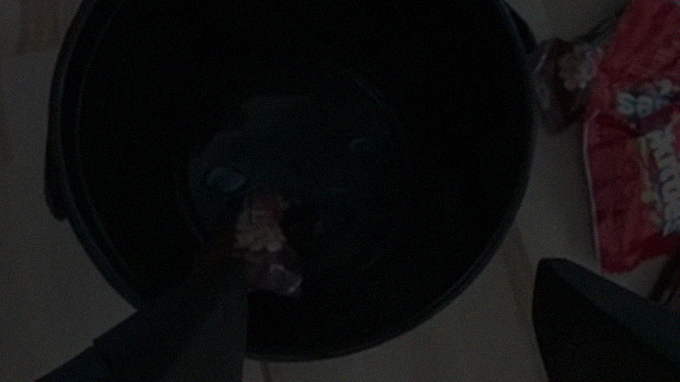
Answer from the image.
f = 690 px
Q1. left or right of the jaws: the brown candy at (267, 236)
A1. Left for the brown candy at (267, 236).

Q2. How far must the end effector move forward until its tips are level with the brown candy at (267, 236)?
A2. 130 mm along the approach axis.

